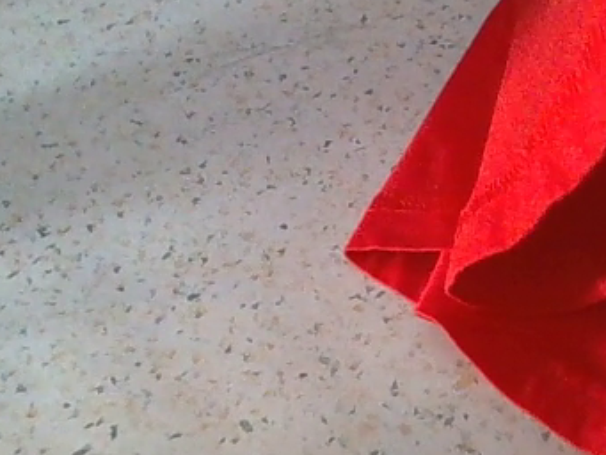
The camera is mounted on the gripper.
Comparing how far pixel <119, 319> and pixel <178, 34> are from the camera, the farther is pixel <178, 34>.
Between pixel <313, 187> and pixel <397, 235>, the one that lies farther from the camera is pixel <313, 187>.
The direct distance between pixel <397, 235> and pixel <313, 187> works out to 4.1 cm.
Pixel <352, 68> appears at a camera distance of 25.9 cm.
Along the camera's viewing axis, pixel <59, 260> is 24.0 cm out.
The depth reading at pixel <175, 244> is 23.1 cm.
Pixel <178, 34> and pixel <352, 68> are 8.2 cm apart.
